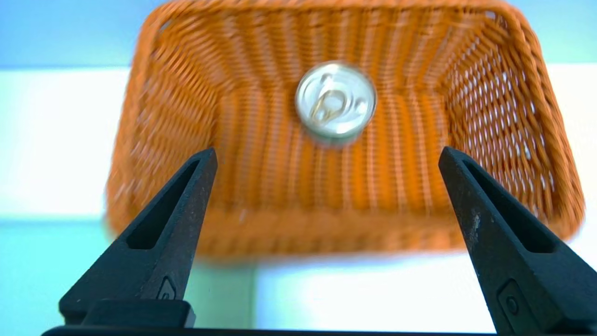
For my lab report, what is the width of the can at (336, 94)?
roughly 0.074 m
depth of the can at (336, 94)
0.280 m.
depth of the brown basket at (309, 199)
0.270 m.
